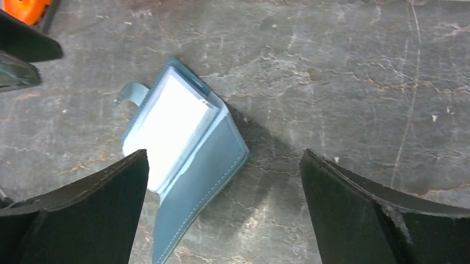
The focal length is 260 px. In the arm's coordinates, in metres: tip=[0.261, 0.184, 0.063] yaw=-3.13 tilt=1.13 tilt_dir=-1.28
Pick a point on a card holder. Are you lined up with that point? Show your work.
Card holder: at (214, 157)
Spot straight below the gripper: (235, 155)
Gap right in the image ≈ -0.024 m
Gap up in the image ≈ 0.000 m
Image right, in the arm's axes = (cos(yaw), sin(yaw)) = (cos(-3.13), sin(-3.13)) = (-1.000, -0.012)
Image up, in the arm's axes = (-sin(yaw), cos(yaw)) = (0.012, -1.000)
Move = gap right · image right + gap up · image up = -0.024 · (-1.000, -0.012) + 0.000 · (0.012, -1.000) = (0.024, 0.000) m
Goal = tip + move = (0.261, 0.184) + (0.024, 0.000) = (0.285, 0.184) m
Distance to move = √(0.024² + 0.000²) = 0.024 m
Lined up (within 0.02 m)? 0.024 ≥ 0.02, so no
